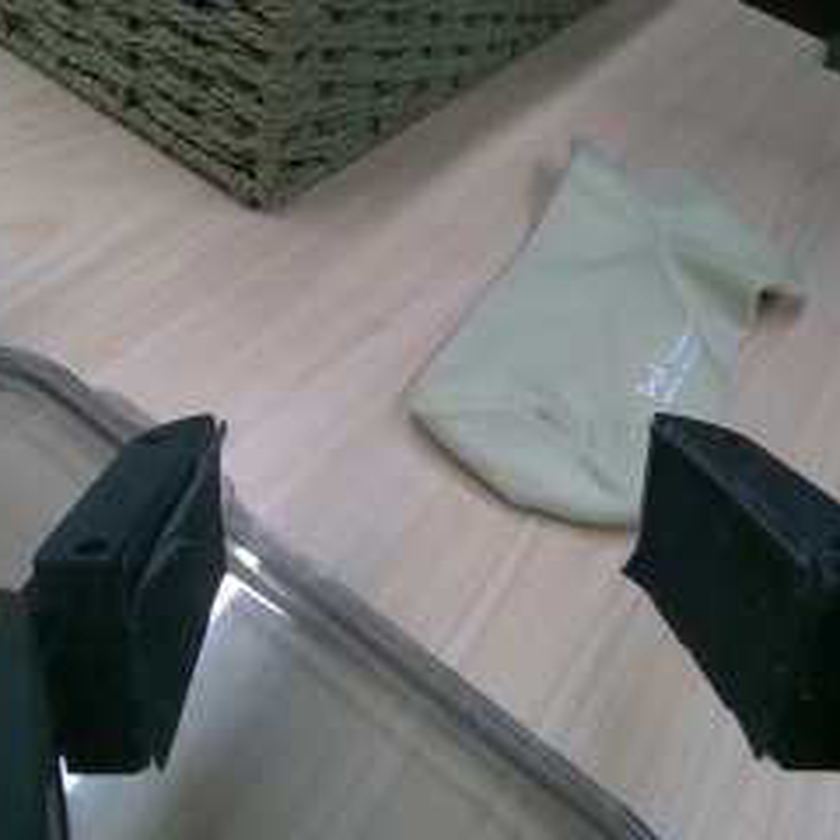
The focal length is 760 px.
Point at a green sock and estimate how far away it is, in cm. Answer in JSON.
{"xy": [600, 351], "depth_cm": 22.3}
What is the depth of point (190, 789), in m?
0.130
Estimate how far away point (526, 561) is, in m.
0.175
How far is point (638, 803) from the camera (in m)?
0.146
